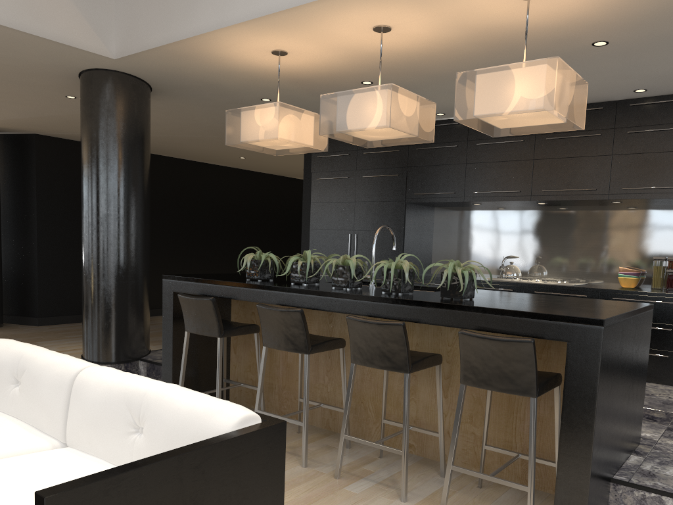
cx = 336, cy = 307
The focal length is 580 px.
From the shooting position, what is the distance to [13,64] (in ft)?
16.0

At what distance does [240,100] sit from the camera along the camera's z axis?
581cm

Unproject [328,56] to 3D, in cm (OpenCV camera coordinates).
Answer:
(-6, -188, 432)

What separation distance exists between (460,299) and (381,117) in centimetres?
120

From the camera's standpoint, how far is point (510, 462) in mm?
3005

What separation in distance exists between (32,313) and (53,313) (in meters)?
0.28

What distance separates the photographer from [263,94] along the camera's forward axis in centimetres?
552

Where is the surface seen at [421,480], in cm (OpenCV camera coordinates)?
(50, 100, 338)

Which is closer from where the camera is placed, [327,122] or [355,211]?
[327,122]

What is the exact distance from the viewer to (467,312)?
287 cm

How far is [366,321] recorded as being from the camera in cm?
310

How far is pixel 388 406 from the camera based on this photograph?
12.8 ft

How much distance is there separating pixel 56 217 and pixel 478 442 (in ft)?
24.1

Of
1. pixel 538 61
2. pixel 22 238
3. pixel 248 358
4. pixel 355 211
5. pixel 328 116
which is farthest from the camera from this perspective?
pixel 22 238

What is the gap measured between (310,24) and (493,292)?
2.09m

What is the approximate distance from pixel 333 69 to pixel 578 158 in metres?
2.48

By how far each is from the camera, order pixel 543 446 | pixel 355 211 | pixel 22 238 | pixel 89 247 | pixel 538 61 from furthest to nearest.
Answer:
pixel 22 238
pixel 355 211
pixel 89 247
pixel 543 446
pixel 538 61

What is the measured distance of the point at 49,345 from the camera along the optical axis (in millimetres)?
7016

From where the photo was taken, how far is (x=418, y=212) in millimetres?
6848

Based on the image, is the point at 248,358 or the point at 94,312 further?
the point at 94,312

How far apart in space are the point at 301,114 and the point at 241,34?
651mm

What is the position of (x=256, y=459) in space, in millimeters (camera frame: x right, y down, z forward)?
(-255, 485, 1853)

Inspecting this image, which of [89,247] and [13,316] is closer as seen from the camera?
[89,247]
